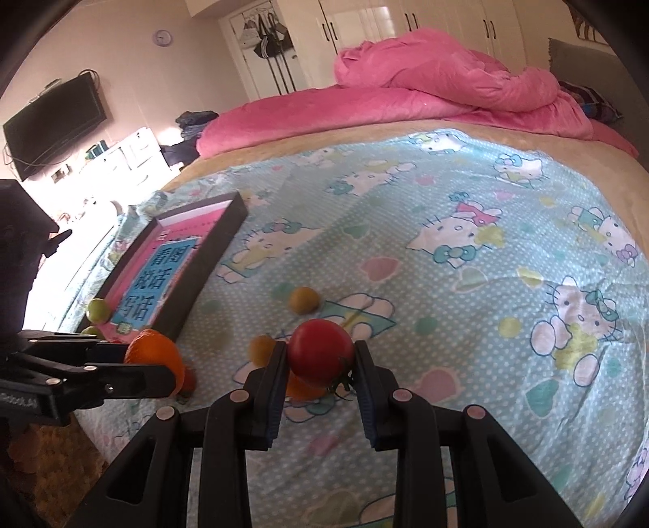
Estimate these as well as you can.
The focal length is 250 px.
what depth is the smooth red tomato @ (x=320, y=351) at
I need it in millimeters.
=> Its depth is about 104 mm.
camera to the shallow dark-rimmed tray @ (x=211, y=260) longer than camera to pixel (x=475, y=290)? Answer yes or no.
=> yes
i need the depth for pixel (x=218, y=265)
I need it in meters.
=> It's about 0.286 m away.
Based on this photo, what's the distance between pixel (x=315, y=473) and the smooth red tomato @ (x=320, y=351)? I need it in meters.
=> I'd say 0.086 m.
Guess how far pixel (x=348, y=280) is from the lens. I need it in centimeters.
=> Looks like 22.2 cm.
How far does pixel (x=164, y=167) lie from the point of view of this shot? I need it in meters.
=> 1.307 m from the camera.
